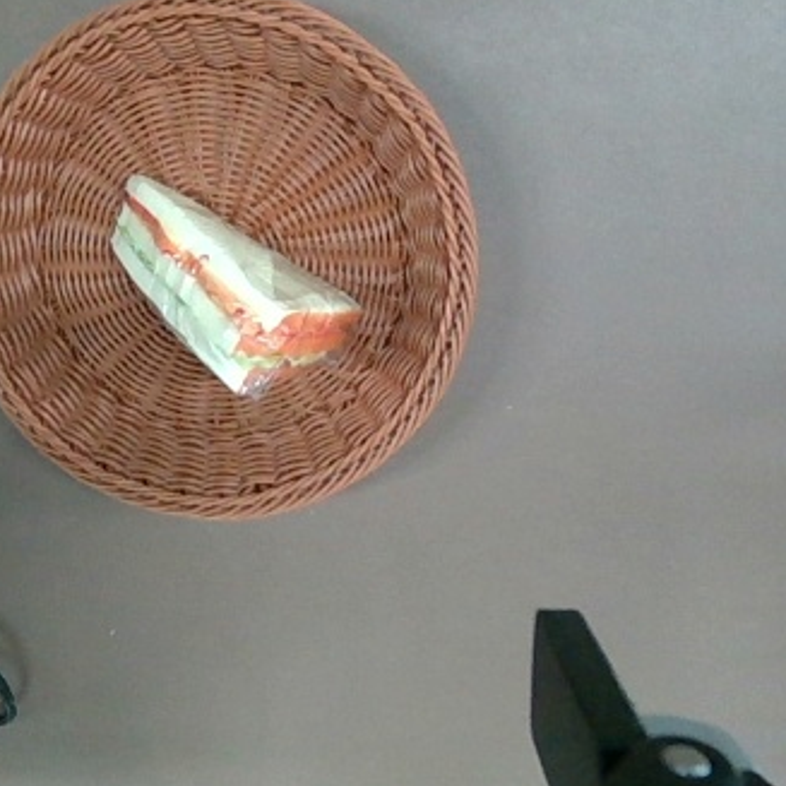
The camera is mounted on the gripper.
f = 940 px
[request] In a left-to-right scan of the image, is the basket near (42, 361) met after or before the midpoint?
[reply] before
[request] Does a leftward nudge carry the sandwich toward the centre or away from the centre of the image?
[reply] away from the centre
